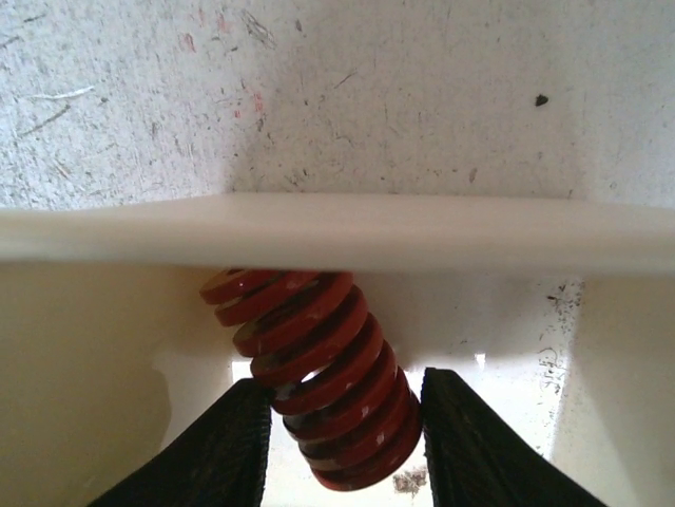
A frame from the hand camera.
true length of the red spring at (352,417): 51 mm
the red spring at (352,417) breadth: 26 mm
